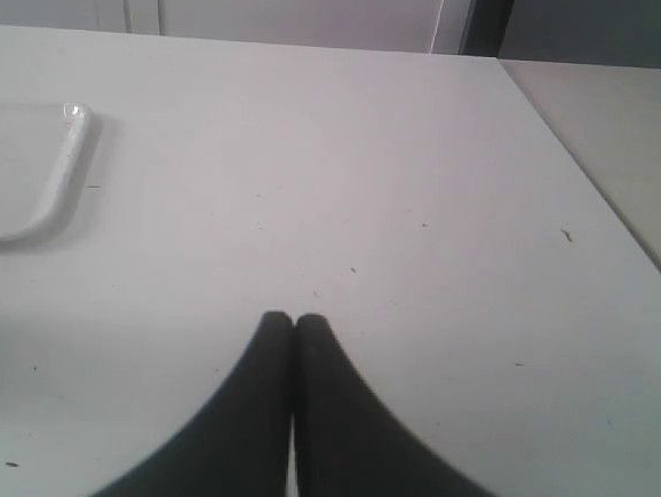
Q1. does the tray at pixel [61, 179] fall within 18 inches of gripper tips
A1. Yes

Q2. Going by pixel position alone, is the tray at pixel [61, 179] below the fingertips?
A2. No

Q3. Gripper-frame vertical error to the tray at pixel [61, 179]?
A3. Down by 2.3 inches

